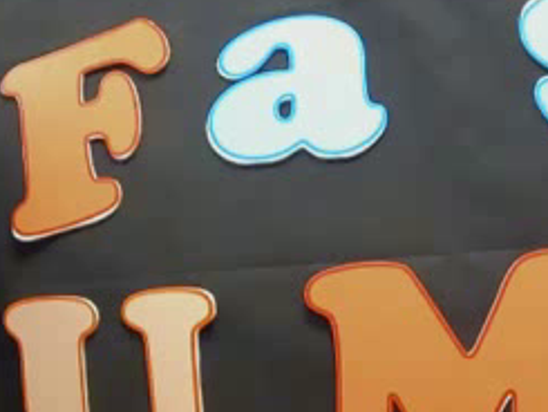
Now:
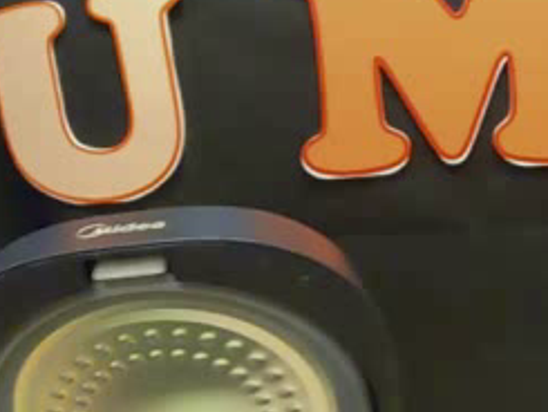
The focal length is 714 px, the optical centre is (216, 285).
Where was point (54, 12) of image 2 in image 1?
[89, 311]
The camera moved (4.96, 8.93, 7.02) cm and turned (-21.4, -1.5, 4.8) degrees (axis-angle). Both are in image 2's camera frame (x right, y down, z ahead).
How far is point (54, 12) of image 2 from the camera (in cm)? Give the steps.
Match in image 1: (89, 311)
Lens distortion: too large to triangulate
Depth ~ 88.2 cm
